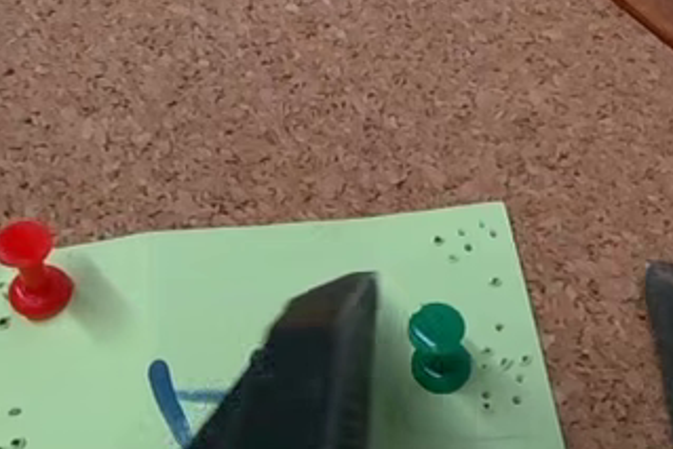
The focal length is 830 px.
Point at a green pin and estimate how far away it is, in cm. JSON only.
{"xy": [439, 365], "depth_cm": 10.7}
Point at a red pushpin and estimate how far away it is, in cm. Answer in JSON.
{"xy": [43, 287], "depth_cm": 10.7}
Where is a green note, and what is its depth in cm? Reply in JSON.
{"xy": [51, 441], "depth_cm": 10.0}
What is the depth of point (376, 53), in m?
0.14
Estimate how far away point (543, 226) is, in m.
0.12
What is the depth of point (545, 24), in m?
0.15
